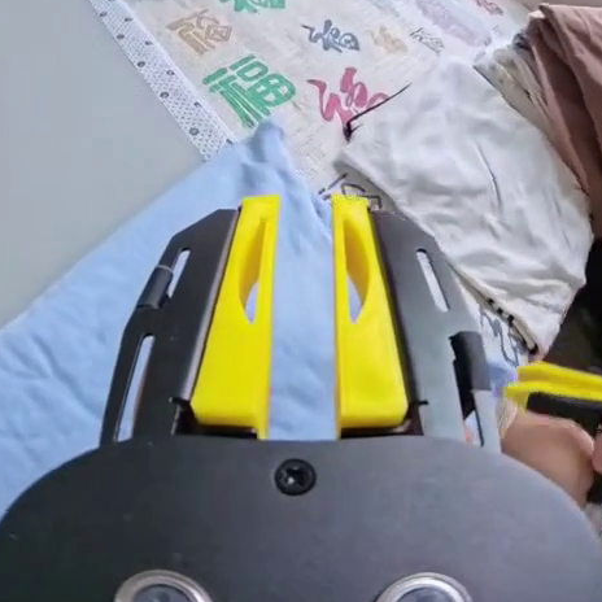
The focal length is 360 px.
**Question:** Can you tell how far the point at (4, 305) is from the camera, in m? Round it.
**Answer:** approx. 0.24m

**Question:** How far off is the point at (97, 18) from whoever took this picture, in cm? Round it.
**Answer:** approx. 34cm

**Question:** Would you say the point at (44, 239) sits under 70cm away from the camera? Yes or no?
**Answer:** yes

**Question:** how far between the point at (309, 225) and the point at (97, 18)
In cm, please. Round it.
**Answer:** approx. 41cm

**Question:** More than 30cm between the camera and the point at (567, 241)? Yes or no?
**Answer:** yes

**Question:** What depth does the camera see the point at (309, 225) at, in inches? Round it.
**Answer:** approx. 13in

